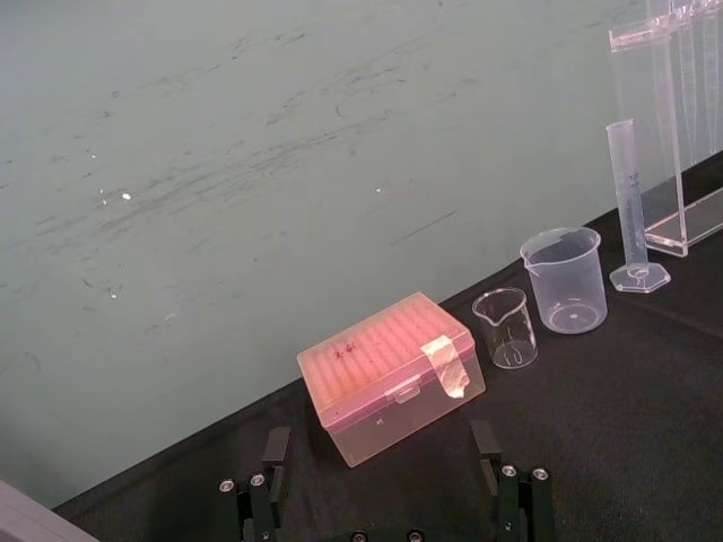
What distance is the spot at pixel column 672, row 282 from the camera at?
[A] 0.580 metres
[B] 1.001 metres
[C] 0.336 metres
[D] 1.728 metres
[C] 0.336 metres
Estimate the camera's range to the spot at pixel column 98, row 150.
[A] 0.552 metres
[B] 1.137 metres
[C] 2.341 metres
[A] 0.552 metres
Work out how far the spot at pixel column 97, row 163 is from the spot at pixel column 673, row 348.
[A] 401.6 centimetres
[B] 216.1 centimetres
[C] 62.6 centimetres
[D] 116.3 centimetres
[C] 62.6 centimetres
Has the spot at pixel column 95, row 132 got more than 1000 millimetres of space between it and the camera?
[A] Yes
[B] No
[B] No
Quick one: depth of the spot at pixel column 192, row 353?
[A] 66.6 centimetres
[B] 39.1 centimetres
[A] 66.6 centimetres
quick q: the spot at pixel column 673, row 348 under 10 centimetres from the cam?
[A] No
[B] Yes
[A] No
